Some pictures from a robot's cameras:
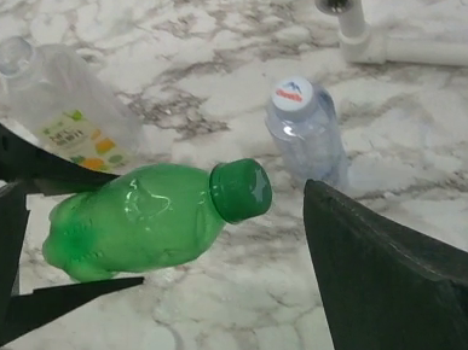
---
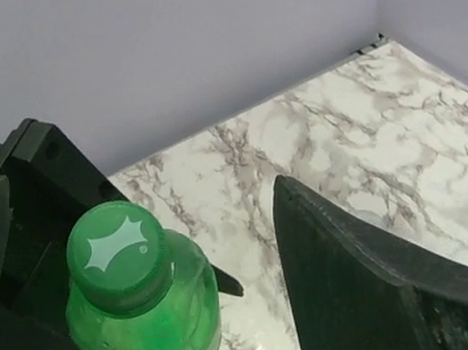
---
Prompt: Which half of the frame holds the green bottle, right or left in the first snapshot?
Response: left

